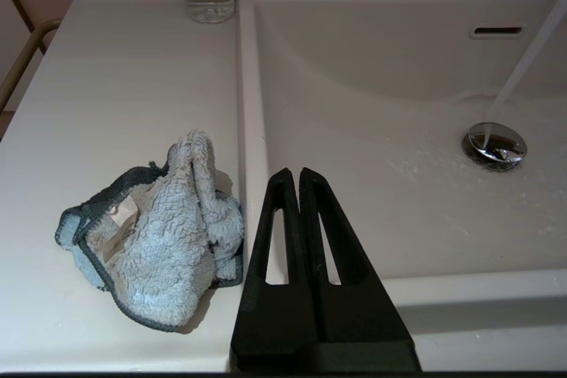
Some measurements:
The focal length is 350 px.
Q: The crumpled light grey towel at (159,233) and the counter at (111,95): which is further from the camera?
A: The counter, I'd say.
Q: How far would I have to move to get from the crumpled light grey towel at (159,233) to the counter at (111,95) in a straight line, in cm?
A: About 25.5 centimeters.
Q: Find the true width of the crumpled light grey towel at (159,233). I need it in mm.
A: My estimate is 114 millimeters.
